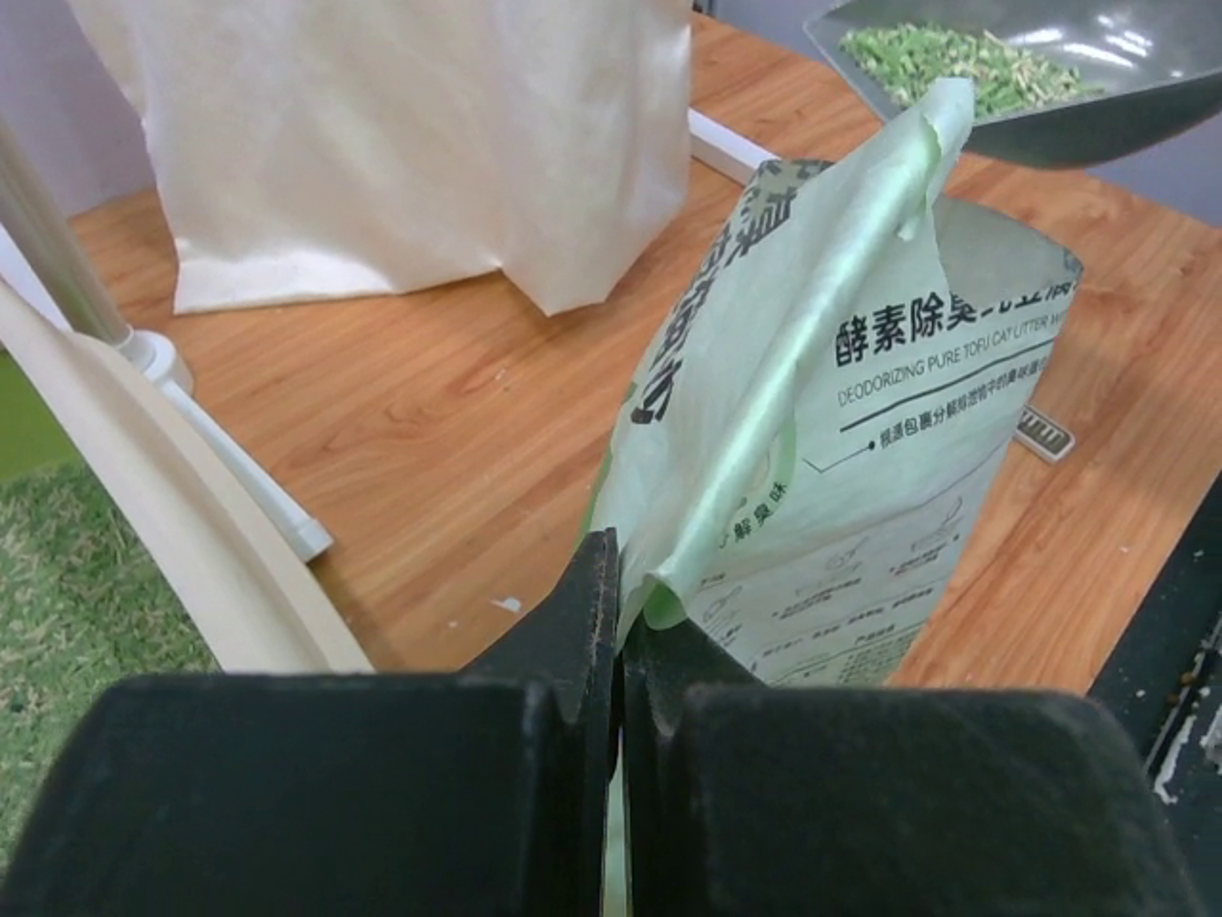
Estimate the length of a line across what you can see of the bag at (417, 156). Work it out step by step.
True span ≈ 33.6 cm
Edges: (151, 156), (686, 156)
Span in pixels = 686 − 151 = 535 px
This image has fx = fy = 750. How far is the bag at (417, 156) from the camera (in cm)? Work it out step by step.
Depth = focal length × true span / span in pixels = 750 × 33.6 / 535 = 47.1 cm
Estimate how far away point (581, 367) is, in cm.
47.3
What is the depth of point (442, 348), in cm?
47.9
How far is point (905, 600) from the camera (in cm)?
25.2
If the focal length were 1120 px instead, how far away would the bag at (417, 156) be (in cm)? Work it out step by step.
Depth = focal length × true span / span in pixels = 1120 × 33.6 / 535 = 70.3 cm
